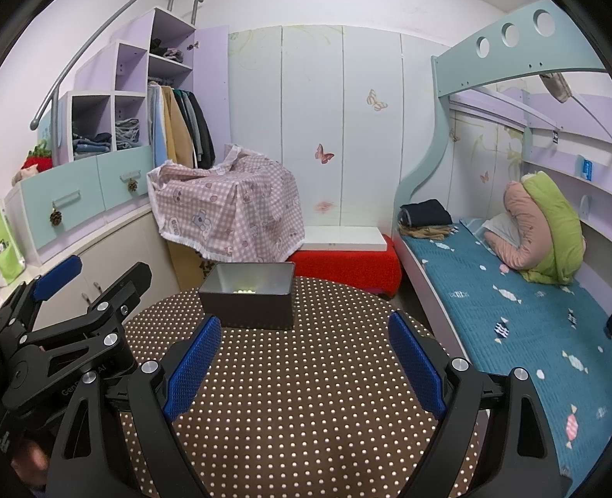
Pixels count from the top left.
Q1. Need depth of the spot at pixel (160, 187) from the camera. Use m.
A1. Somewhere near 0.940 meters.

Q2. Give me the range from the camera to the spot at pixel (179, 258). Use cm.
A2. The spot at pixel (179, 258) sits about 106.2 centimeters away.

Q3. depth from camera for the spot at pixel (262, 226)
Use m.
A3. Approximately 1.041 meters.

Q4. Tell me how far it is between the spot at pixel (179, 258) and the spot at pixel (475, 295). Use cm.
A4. It comes to 138.0 centimeters.

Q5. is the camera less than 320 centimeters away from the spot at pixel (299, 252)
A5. yes

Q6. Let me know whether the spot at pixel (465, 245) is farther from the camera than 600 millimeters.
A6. yes

